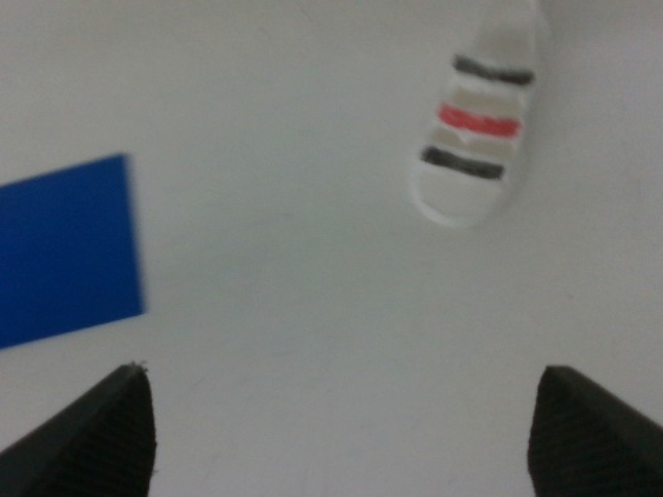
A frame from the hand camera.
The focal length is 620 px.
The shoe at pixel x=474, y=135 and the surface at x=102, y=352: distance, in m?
0.230 m.
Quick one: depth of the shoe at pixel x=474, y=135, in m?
0.304 m.
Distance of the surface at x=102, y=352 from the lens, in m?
0.345 m.
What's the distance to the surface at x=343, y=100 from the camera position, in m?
0.364 m.
